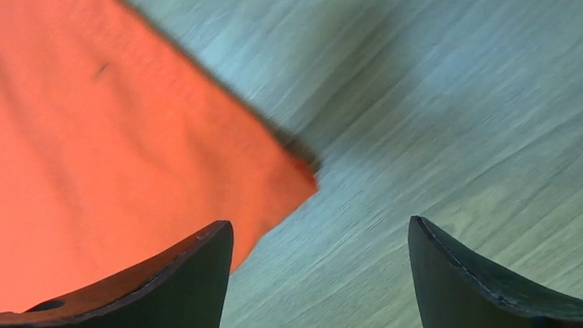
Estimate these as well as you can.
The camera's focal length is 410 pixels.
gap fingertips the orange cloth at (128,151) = 10 centimeters
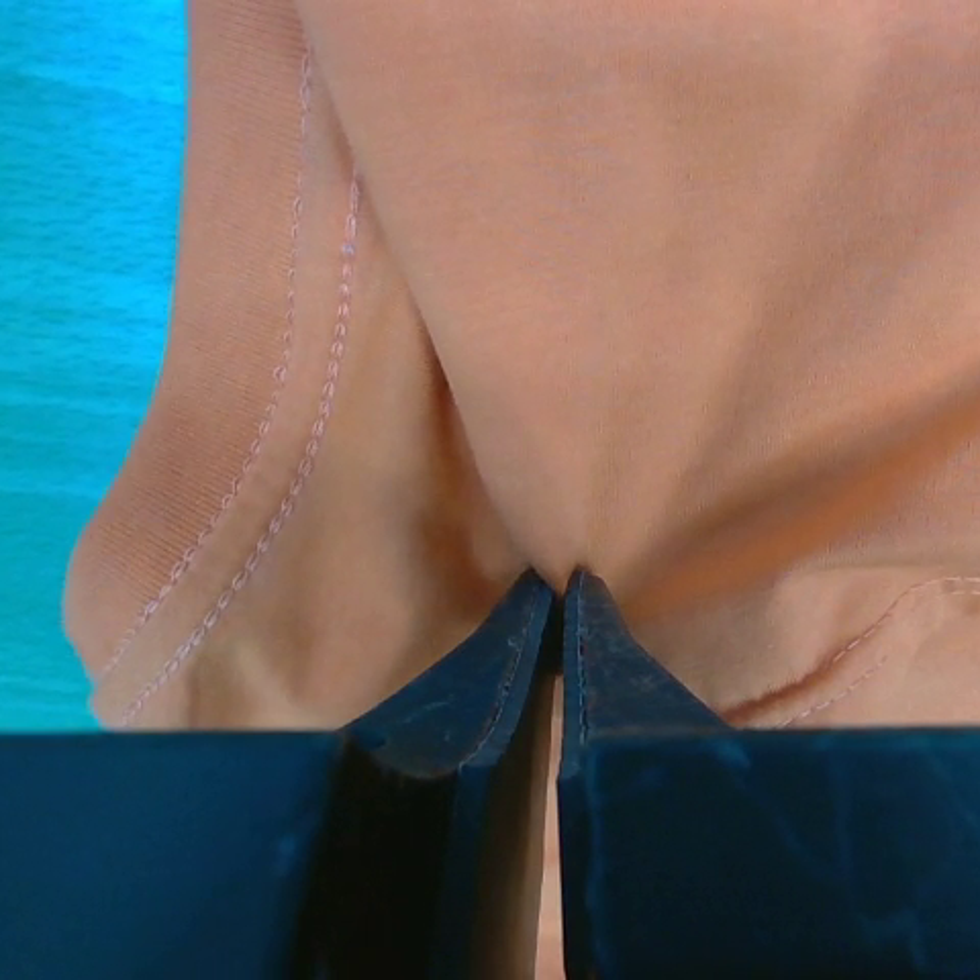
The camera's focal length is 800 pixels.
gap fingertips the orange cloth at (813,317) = 7 centimeters
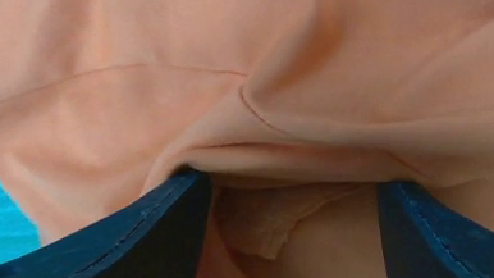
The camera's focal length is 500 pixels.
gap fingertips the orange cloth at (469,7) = 7 centimeters
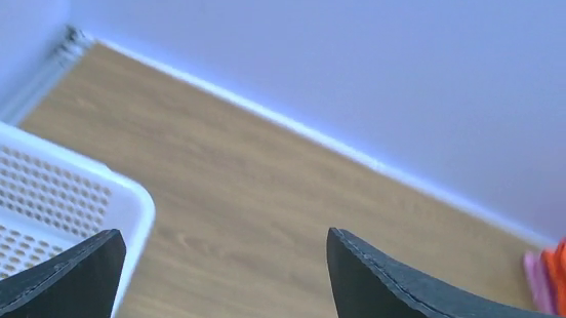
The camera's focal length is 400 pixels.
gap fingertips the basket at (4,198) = 37 centimeters
